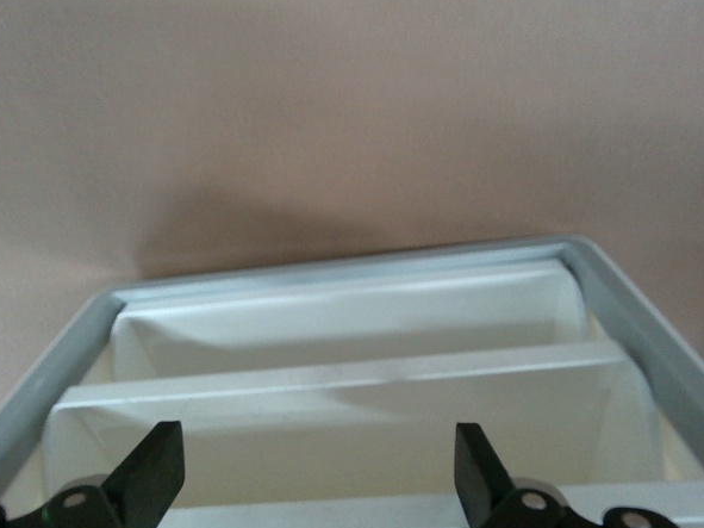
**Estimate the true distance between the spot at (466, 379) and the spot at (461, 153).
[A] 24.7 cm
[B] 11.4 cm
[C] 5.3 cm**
[B]

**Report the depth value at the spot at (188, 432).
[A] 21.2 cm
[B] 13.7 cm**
[A]

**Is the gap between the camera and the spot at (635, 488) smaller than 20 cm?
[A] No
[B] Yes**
[B]

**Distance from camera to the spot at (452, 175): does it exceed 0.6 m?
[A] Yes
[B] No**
[B]

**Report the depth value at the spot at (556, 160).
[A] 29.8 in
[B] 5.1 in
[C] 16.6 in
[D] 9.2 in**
[D]

